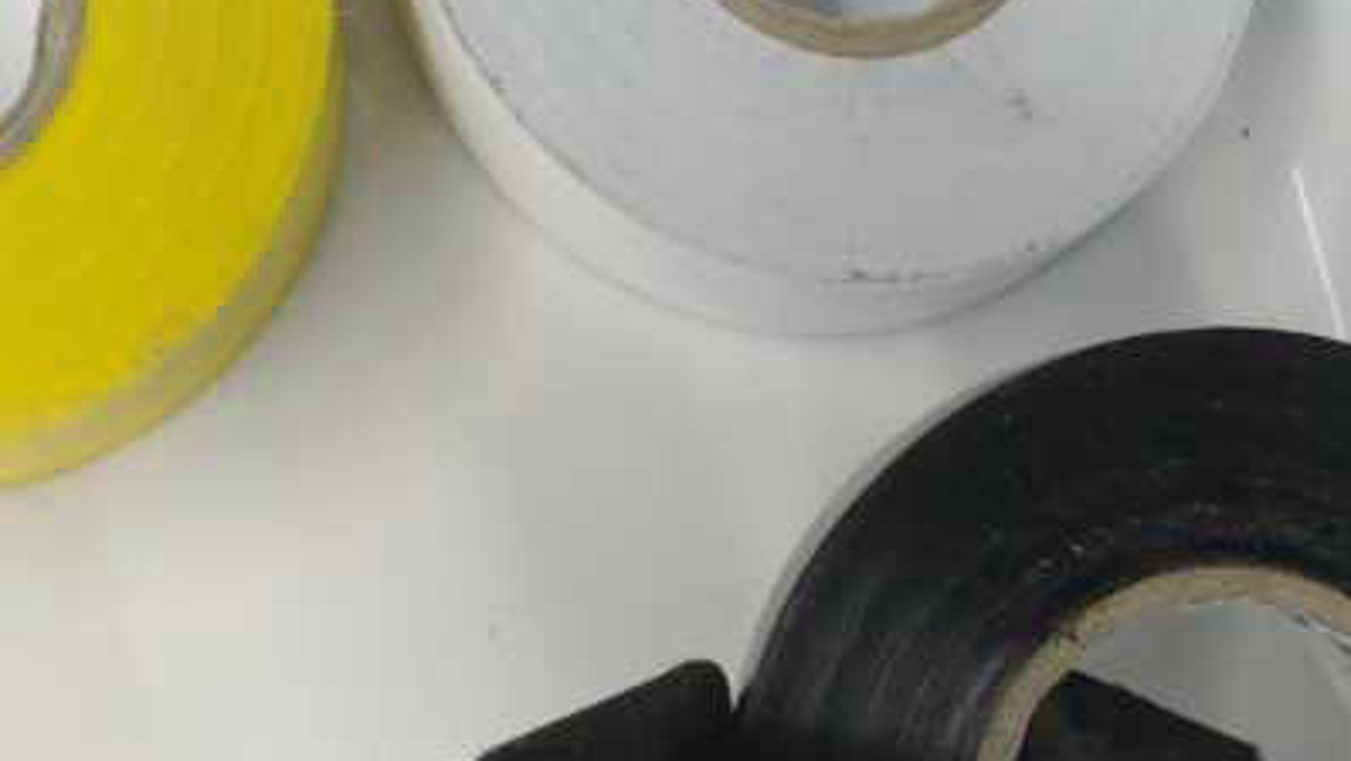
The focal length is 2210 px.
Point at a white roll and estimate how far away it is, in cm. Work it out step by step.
Position in the image: (768, 164)
Opposite edges: (432, 74), (1223, 74)
Size in pixels = 1223 - 432 = 791 px
True size ≈ 6.9 cm
Depth = focal length × true size / size in pixels = 2210 × 6.9 / 791 = 19.3 cm
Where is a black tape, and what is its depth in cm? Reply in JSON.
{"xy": [1145, 460], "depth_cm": 13.6}
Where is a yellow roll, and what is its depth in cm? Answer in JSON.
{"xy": [5, 307], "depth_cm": 17.2}
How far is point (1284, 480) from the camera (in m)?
0.137
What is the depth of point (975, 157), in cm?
18.8
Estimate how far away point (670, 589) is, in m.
0.200
